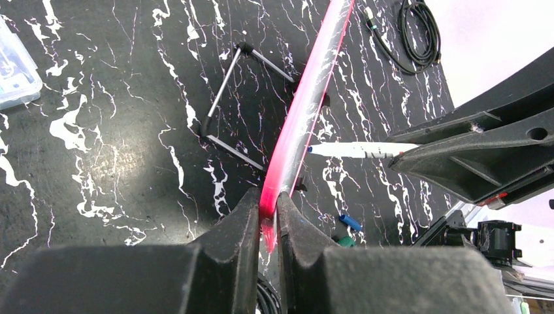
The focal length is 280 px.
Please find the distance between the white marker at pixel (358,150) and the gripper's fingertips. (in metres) 0.064
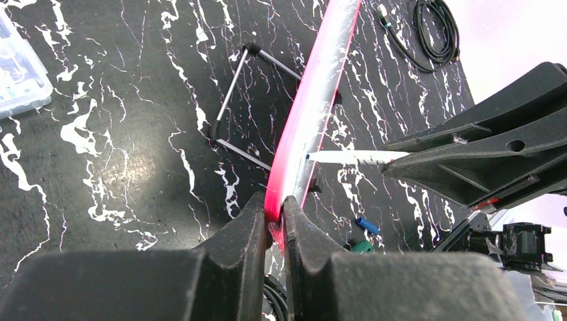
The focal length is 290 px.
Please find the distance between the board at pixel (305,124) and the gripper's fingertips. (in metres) 0.049
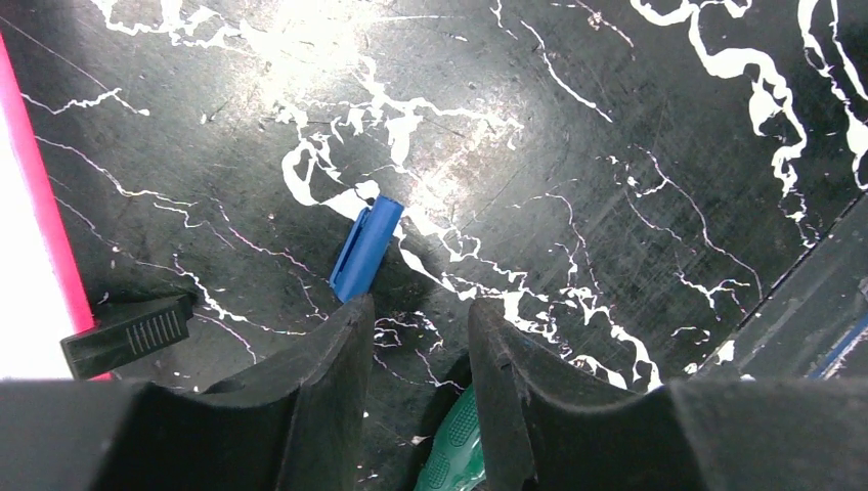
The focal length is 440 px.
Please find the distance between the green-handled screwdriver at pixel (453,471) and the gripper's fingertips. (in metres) 0.077
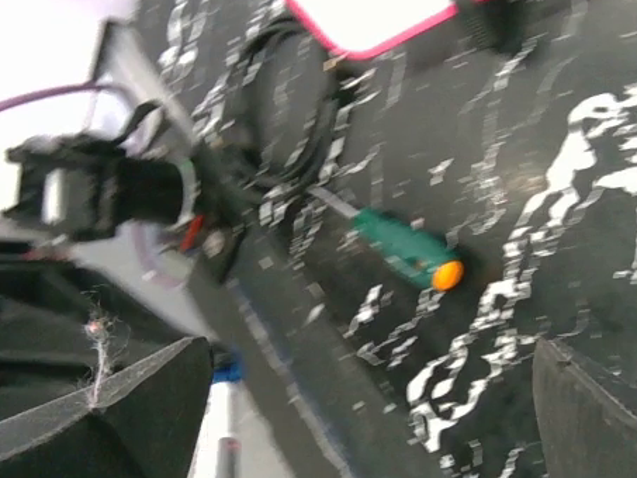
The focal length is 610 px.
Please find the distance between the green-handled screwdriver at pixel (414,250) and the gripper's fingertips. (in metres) 0.192
